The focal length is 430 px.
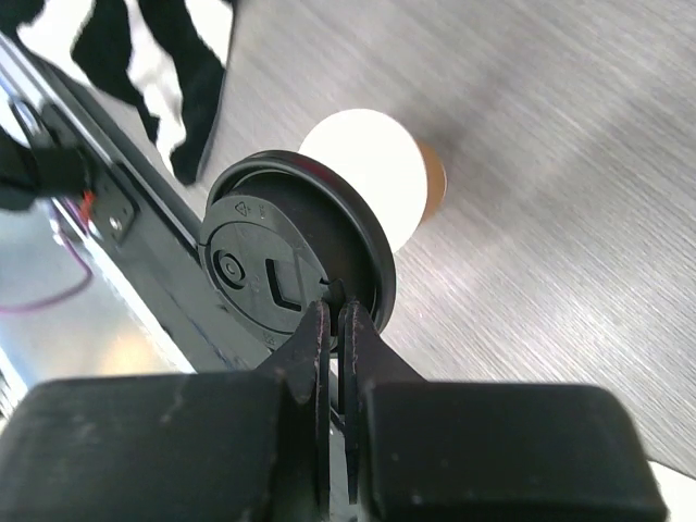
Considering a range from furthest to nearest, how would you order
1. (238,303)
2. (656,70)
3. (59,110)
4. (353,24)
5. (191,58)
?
(59,110) → (191,58) → (353,24) → (656,70) → (238,303)

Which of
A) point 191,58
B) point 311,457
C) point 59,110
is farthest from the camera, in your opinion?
point 59,110

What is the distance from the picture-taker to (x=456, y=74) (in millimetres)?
300

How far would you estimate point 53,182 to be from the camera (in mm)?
460

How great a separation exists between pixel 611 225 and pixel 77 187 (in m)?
0.535

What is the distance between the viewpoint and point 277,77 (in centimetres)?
36.8

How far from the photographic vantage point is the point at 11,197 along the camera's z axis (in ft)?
1.385

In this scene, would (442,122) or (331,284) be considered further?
(442,122)

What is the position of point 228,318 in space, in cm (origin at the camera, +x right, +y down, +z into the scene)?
(-12.7, 6.0, 44.8)

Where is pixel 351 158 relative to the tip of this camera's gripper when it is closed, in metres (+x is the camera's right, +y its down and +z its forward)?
(0.004, -0.077, 0.098)

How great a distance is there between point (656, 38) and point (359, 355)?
0.277m

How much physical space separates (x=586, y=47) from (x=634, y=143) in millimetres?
66

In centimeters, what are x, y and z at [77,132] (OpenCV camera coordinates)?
(-32.8, -15.5, 50.8)

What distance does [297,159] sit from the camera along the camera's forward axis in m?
0.148

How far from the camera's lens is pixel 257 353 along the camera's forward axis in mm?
441

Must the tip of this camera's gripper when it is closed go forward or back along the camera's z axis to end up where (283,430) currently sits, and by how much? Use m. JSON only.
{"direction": "back", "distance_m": 0.107}

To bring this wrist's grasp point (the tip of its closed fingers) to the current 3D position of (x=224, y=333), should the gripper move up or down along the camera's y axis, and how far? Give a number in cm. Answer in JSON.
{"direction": "down", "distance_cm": 6.0}

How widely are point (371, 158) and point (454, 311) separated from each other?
0.498ft

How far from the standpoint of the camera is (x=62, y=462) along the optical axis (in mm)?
30

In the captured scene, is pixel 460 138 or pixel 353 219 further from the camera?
pixel 460 138

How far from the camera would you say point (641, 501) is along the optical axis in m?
0.029

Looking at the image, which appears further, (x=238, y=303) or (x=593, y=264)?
(x=593, y=264)

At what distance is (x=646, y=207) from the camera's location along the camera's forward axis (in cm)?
26.3

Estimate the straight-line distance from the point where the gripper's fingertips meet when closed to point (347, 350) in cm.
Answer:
5.2

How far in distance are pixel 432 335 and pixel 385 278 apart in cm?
21.2

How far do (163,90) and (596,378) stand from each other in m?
0.431

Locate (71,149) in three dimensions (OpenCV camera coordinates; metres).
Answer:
(-0.322, -0.128, 0.487)
